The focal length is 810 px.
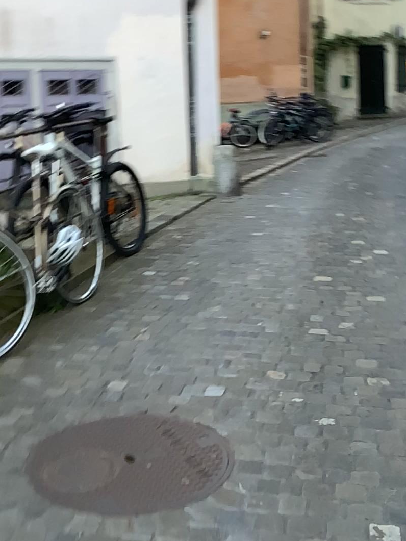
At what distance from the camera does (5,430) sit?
3.15 metres

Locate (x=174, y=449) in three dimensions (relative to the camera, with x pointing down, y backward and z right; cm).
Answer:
(63, -298, -10)

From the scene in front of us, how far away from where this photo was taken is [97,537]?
246 cm

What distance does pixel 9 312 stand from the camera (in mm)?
4423

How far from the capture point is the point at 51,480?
9.15 ft

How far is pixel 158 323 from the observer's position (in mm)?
4385

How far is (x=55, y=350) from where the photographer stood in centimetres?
403

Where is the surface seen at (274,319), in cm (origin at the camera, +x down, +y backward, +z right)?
(25, -431, 37)

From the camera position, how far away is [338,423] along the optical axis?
10.3ft

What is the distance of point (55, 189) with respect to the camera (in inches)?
184

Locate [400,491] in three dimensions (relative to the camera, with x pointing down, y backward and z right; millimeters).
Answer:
(683, -2662, 610)

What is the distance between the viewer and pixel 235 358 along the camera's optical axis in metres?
3.83
